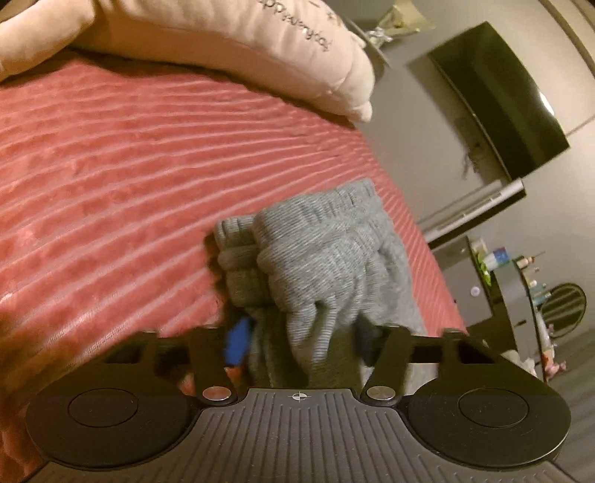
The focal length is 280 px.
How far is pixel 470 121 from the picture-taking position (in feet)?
4.807

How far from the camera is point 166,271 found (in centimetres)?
10.7

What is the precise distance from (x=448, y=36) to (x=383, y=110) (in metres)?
0.804

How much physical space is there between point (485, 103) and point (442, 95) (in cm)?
31.6

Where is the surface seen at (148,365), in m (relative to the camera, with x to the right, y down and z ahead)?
(-0.044, 0.034, 0.065)

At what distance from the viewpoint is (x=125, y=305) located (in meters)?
0.086

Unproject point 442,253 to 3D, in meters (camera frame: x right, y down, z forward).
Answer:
(0.827, 0.034, 1.486)

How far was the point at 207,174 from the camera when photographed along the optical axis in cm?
14.9

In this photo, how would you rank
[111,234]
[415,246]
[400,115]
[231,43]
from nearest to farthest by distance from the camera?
[111,234], [231,43], [415,246], [400,115]

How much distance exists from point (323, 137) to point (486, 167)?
1.726 metres

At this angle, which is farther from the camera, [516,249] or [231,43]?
[516,249]

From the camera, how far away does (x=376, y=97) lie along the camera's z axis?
5.622ft

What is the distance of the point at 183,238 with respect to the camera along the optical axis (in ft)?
0.394

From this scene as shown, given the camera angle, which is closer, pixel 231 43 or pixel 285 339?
pixel 285 339

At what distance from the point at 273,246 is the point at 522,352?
185.6 centimetres

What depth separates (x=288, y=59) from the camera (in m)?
0.228

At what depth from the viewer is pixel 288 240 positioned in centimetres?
12.0

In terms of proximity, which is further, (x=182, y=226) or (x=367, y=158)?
(x=367, y=158)

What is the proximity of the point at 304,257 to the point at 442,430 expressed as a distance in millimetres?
89

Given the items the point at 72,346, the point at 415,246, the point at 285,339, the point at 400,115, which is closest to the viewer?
the point at 72,346

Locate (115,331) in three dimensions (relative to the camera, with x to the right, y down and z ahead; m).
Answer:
(-0.066, 0.030, 0.079)

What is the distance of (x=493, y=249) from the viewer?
1514 millimetres

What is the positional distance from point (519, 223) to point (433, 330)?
1660 mm
